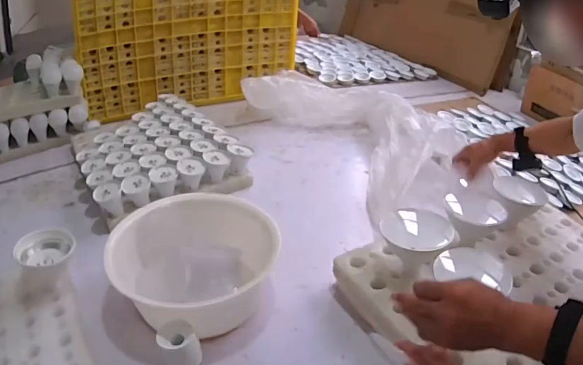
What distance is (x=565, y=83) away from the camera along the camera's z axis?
1.37m

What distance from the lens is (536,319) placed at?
1.228 ft

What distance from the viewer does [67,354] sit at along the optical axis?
577 mm

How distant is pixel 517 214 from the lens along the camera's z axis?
818 mm

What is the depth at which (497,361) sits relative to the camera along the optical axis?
1.727ft

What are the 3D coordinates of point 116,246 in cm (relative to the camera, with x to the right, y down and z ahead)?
(-29.7, 10.2, 69.3)

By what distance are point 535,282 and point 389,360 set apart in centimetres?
29.9

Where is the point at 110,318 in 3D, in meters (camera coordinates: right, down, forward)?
(-0.317, 0.223, 0.681)

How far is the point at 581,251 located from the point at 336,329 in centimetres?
53.0

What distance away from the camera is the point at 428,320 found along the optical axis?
16.69 inches

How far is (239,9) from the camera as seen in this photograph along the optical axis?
145.6 cm

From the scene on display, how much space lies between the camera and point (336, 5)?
10.566 feet

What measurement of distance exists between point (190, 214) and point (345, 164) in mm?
515

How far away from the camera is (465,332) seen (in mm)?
397

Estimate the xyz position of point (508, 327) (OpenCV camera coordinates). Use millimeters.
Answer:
(213, 142, 378)
